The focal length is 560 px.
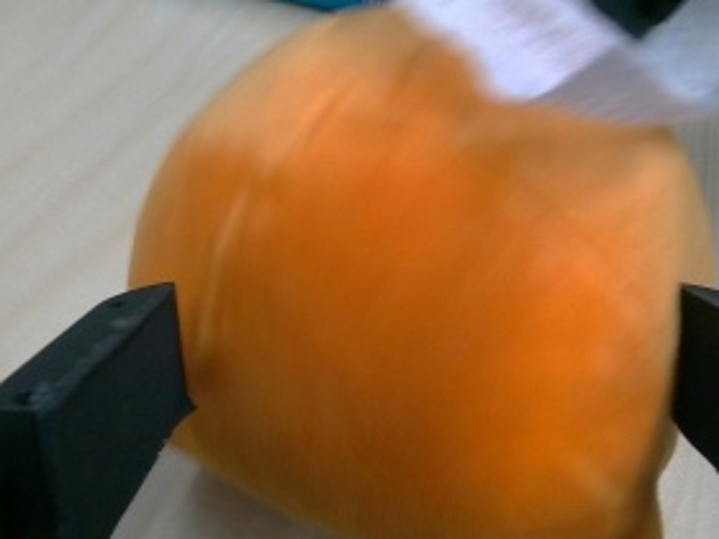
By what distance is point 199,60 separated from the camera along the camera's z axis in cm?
27.4

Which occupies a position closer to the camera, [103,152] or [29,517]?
[29,517]

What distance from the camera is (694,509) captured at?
147 mm

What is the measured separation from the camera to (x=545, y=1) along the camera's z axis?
9.3cm

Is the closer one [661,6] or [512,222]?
[512,222]

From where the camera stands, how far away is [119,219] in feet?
0.673

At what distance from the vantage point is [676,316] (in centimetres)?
8.6

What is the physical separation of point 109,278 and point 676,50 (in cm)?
17.3

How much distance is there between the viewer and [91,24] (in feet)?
0.953

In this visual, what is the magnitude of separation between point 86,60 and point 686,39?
0.257 meters

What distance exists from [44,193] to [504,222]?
0.622 ft

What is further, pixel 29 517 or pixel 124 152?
pixel 124 152

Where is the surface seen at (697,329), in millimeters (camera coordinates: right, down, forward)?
(52, 9, 84)

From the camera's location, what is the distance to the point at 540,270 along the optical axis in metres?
0.085

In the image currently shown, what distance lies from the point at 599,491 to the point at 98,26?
310mm

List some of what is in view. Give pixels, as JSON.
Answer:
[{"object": "ball", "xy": [419, 337]}]

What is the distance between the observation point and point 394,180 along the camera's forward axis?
90 millimetres

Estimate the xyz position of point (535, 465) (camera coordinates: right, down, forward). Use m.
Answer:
(0.027, 0.030, 0.084)
